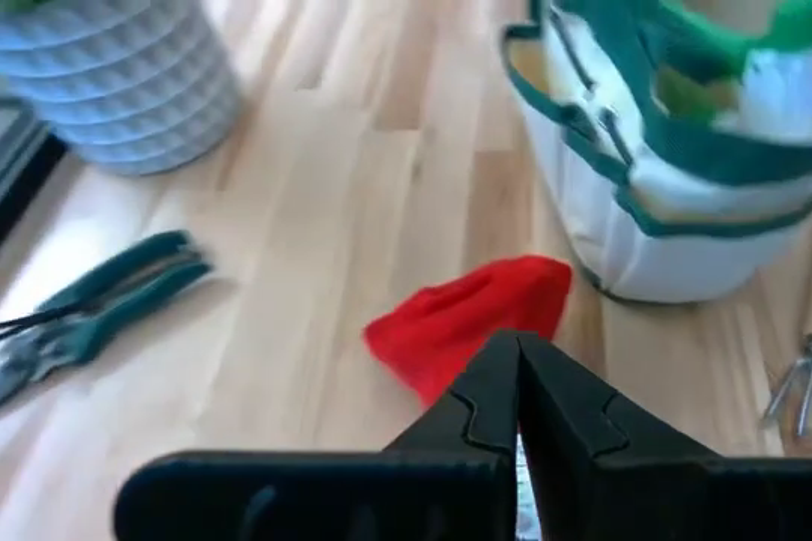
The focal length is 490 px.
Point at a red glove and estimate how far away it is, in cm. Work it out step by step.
Position in the image: (424, 338)
Edges: (390, 367), (569, 268)
Size in pixels = sqrt((569 - 390)**2 + (367 - 268)**2) = 205 px
Actual size ~ 10.6 cm
Distance from the camera = focal length * actual size / size in pixels = 490 * 10.6 / 205 = 25.3 cm
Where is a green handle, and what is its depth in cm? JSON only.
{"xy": [93, 332], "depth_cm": 29.2}
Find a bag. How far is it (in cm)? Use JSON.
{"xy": [654, 257], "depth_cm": 22.8}
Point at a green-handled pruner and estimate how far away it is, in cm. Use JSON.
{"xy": [56, 338], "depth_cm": 29.5}
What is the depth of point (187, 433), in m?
0.270
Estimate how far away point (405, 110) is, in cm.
39.0
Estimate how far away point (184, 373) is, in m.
0.288
